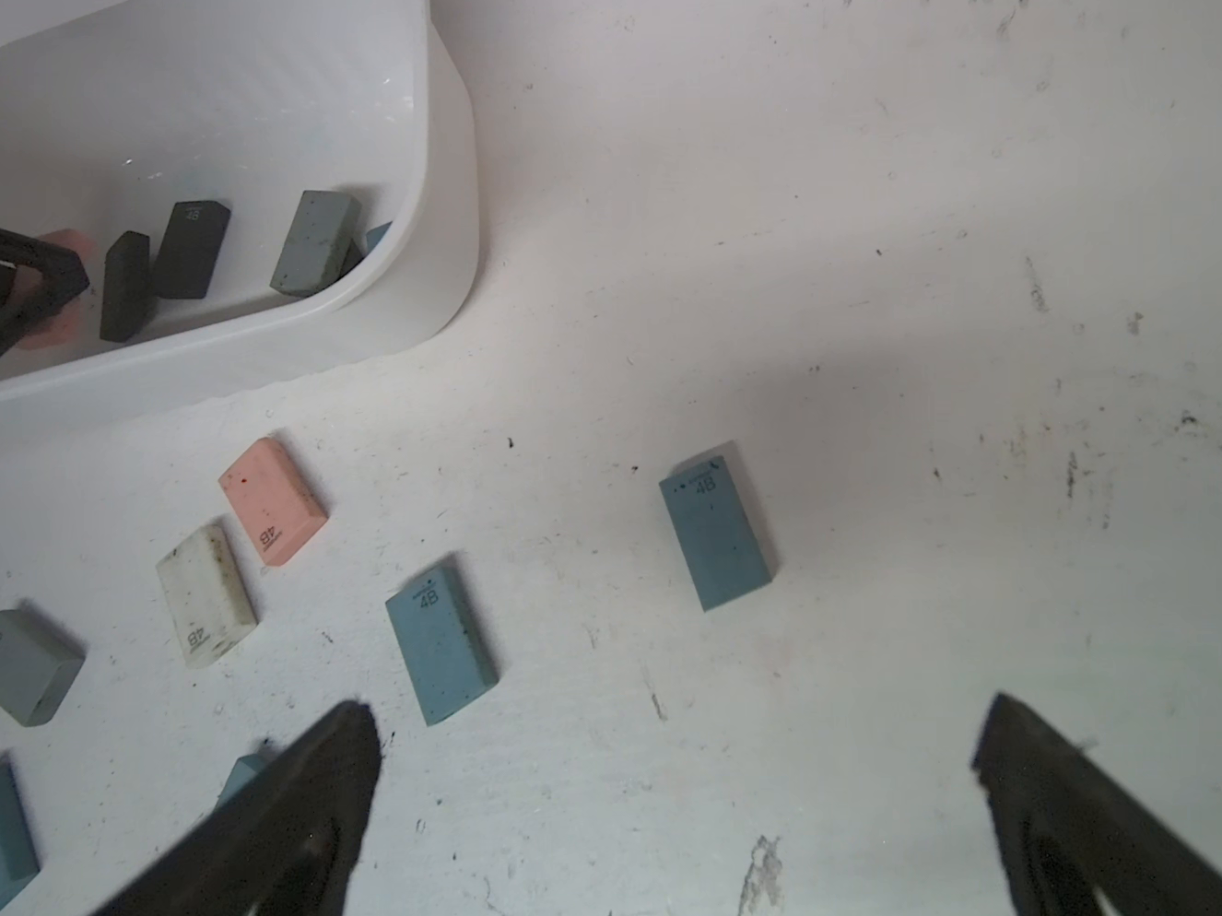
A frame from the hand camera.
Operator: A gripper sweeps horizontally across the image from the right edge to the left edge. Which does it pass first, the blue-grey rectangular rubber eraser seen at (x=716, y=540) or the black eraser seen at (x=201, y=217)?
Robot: The blue-grey rectangular rubber eraser
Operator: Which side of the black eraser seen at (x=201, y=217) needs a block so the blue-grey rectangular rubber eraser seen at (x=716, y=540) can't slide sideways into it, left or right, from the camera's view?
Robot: Right
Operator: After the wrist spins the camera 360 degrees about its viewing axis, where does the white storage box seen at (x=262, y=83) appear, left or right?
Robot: Left
